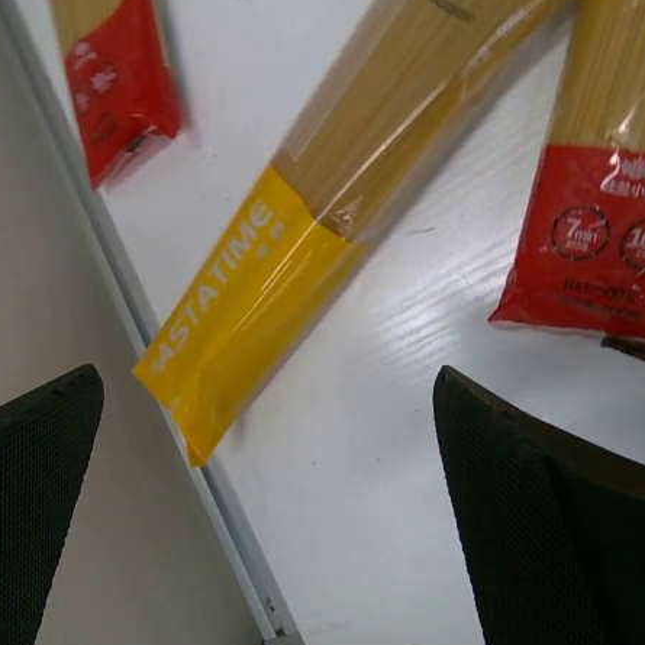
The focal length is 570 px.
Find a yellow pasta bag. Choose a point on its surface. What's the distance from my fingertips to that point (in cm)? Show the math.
Where the fingertips would meet: at (263, 376), depth ≈ 14.9 cm
Yellow pasta bag: at (447, 23), depth ≈ 23.0 cm
Forward = object depth - fingertip depth = 23.0 - 14.9 = 8.1 cm
Right of the fingertips ≈ 7.1 cm
Down from the fingertips ≈ -13.4 cm
Straight-line distance = sqrt(forward^2 + right^2 + down^2) = sqrt(8.1^2 + 7.1^2 + (-13.4)^2) = 17.2 cm
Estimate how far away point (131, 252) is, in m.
0.373
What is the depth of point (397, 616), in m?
0.296
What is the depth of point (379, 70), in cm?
24.9
